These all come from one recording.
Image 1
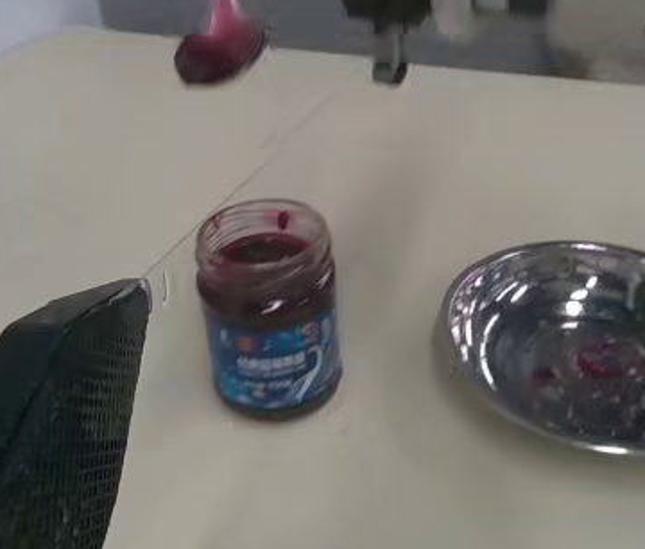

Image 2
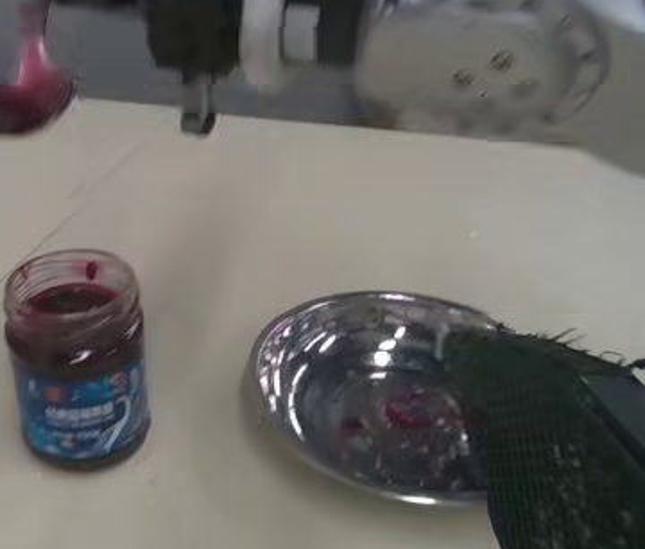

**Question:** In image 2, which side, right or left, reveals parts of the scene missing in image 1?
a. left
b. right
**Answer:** b. right

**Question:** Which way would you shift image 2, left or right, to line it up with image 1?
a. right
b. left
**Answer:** a. right

